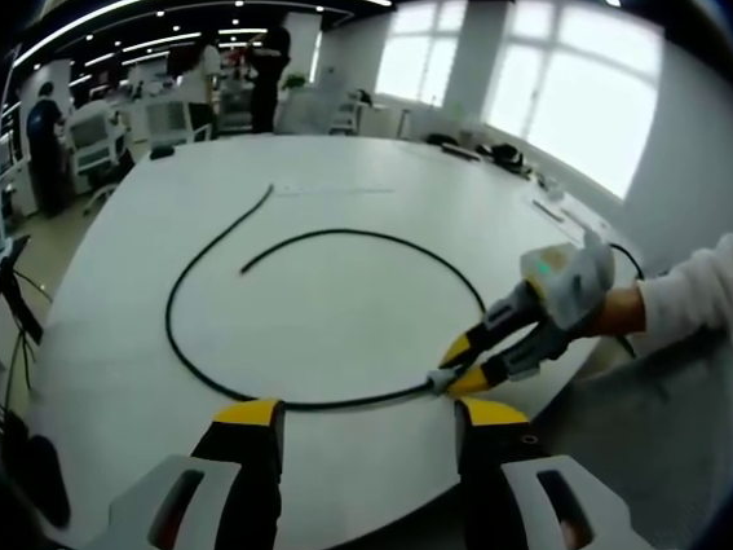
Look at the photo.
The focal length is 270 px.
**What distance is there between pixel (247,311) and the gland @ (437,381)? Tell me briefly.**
Roughly 227 mm.

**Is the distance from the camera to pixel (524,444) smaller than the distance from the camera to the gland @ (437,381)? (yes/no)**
Yes

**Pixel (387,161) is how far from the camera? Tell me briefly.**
About 890 mm.

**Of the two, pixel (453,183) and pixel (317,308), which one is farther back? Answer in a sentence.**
Pixel (453,183) is more distant.

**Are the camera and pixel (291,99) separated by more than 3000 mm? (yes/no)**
No

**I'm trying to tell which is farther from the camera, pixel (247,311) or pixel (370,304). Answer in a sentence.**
Pixel (370,304) is farther.

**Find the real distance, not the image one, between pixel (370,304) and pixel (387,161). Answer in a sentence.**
The distance is about 697 mm.

